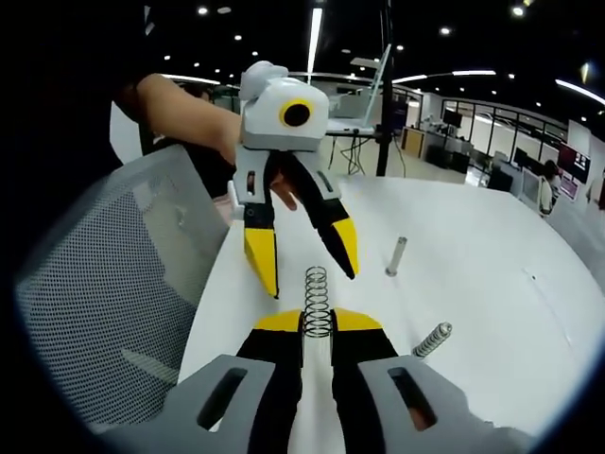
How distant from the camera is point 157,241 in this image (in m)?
0.190

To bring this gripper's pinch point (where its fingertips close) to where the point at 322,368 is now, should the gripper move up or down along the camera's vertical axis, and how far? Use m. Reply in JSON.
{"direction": "down", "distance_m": 0.070}

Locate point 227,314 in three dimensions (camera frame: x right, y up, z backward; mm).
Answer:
(-91, -100, -189)

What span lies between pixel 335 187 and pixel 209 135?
6.98 inches

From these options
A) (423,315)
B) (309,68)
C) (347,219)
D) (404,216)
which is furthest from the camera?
(309,68)

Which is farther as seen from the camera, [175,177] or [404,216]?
[404,216]

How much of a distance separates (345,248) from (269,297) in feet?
0.377

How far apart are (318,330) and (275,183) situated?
16.9cm

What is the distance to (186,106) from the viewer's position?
0.205 meters

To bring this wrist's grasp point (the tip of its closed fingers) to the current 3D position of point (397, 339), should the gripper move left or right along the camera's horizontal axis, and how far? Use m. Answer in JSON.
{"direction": "right", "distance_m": 0.087}

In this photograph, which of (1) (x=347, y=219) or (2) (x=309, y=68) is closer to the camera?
(1) (x=347, y=219)

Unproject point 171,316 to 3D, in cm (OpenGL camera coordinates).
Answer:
(-16.1, -10.9, -17.2)

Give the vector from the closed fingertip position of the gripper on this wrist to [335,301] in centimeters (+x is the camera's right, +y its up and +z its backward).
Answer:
(2.4, -2.8, -8.9)

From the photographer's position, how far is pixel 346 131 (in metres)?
0.466

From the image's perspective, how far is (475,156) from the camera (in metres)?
3.872

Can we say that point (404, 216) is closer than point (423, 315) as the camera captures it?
No

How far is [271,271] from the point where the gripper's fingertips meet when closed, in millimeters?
42

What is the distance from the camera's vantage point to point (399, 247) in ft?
0.737

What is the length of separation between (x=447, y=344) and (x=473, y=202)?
54.9 centimetres

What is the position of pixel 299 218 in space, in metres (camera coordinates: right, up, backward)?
(-0.021, 0.009, -0.367)

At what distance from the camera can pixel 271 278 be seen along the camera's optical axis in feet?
0.421

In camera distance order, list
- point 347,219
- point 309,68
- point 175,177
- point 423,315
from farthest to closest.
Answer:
point 309,68 > point 175,177 > point 423,315 > point 347,219

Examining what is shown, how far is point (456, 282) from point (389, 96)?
59.5cm

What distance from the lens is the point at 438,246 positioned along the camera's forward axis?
0.992ft

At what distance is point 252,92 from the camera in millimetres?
143

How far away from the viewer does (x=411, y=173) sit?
332.7 centimetres

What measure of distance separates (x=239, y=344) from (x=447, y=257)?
12.90 inches
